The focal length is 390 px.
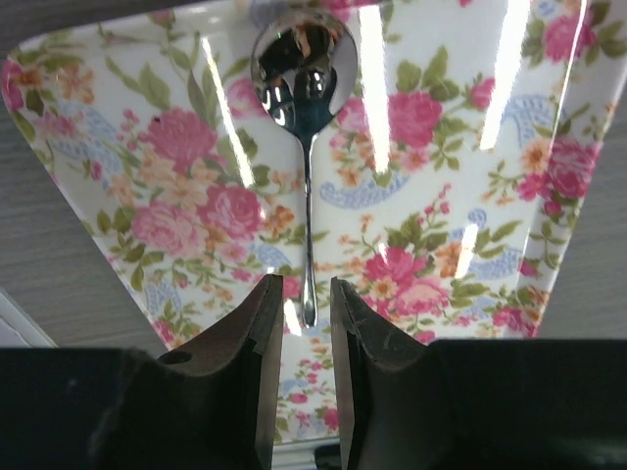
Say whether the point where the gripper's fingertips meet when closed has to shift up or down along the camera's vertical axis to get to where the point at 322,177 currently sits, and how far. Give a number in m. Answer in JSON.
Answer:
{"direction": "up", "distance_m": 0.044}

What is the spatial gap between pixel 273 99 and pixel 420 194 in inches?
3.21

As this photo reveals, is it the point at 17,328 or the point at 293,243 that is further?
the point at 17,328

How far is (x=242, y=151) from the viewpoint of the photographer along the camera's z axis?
0.517ft

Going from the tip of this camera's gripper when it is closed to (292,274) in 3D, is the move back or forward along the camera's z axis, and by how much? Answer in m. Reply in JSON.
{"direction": "forward", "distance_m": 0.053}

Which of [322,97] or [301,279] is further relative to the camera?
[301,279]

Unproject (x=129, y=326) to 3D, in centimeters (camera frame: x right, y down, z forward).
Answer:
(-11.0, 5.3, 22.8)

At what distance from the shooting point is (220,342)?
0.273 feet

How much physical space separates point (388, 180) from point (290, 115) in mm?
57

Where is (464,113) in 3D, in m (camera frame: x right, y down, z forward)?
(0.060, -0.049, 0.153)

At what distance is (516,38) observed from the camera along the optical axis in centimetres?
13.6

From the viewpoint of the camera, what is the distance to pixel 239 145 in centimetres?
15.6

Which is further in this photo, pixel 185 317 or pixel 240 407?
pixel 185 317

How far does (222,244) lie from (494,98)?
0.134m

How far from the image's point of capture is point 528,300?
21.8 cm

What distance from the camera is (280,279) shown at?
0.141m

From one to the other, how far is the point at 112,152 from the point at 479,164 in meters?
0.155

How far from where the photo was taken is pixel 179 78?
13.8 cm

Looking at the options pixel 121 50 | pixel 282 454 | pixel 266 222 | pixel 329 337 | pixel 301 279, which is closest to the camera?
pixel 121 50

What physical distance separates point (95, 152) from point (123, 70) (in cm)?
3.7

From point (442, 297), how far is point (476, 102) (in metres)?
0.114

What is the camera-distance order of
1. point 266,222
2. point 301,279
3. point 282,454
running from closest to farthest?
point 266,222 < point 301,279 < point 282,454

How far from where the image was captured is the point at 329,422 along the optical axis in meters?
0.301

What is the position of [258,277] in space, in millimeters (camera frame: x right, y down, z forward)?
(-30, 21, 203)

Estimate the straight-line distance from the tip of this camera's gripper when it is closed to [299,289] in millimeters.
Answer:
61

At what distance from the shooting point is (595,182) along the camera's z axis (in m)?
0.182

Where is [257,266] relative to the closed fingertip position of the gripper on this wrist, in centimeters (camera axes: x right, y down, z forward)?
(-2.6, -0.3, 4.9)
